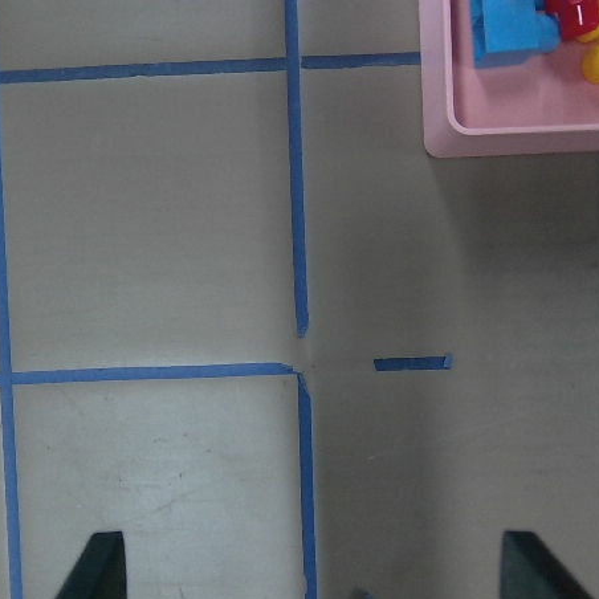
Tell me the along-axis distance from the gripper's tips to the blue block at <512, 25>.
around 31.1 cm
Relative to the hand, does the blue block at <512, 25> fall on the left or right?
right
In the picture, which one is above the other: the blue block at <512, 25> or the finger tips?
the blue block at <512, 25>
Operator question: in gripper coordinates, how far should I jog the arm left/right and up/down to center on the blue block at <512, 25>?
15.9 cm to the right, then 23.6 cm up
